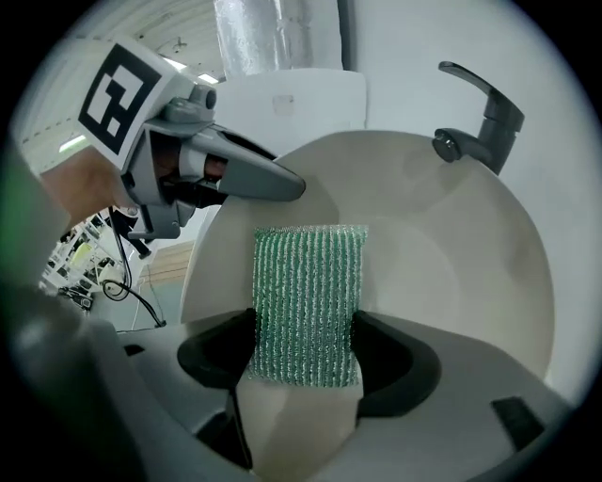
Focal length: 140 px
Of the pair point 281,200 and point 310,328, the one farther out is point 281,200.
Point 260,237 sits 9.4 centimeters from the camera.
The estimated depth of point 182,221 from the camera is 11.3 centimeters.
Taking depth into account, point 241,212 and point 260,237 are 4.3 centimeters apart.
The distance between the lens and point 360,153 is 12.5 centimeters.
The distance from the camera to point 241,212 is 11.9 centimeters.
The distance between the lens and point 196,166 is 7.4 centimeters.
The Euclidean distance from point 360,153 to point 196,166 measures 14.4 centimeters.
